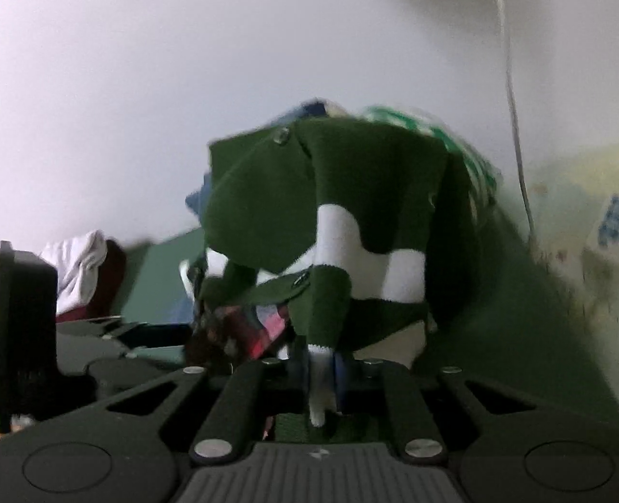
Operator: Which sits further from the lens, the spot at x=588, y=248 or the spot at x=150, y=242?
Robot: The spot at x=150, y=242
Operator: Distance of the spot at x=568, y=18 from the lens? Use centimetres.
Robot: About 38.5 centimeters
Operator: Length of the straight line joining the spot at x=168, y=70 and the spot at x=568, y=18? Use centimetres.
Robot: About 64.9 centimeters
Operator: is the spot at x=501, y=375 more distant from the lens than the spot at x=497, y=393
Answer yes or no.
Robot: Yes
Operator: How far back from the lens is the spot at x=190, y=5? Use centimetres.
Robot: About 38.3 centimeters
Operator: What's the depth to the spot at x=168, y=70? Use centimetres.
Robot: About 43.8 centimeters
Operator: Can you estimate how far the spot at x=497, y=393 is from the spot at x=501, y=375? Use centimetres.
Robot: About 18.0 centimeters
Operator: Tell me how far it is between the spot at x=190, y=5 and the spot at x=588, y=248. Use centimetres.
Robot: About 62.7 centimeters
